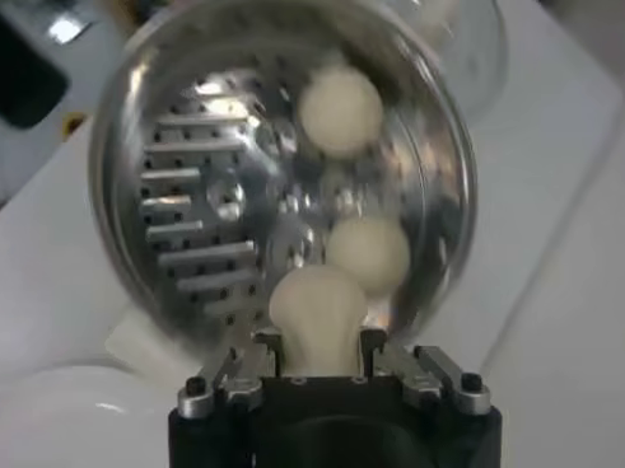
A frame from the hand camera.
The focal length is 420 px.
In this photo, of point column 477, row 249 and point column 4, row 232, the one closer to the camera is point column 4, row 232.
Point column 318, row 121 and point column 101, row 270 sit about 30 centimeters from each other.
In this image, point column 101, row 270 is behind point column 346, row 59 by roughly 8 centimeters.
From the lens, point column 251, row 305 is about 36 centimeters away.
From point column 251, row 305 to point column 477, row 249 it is 38 centimeters.
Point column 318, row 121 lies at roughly 36 centimeters from the camera.
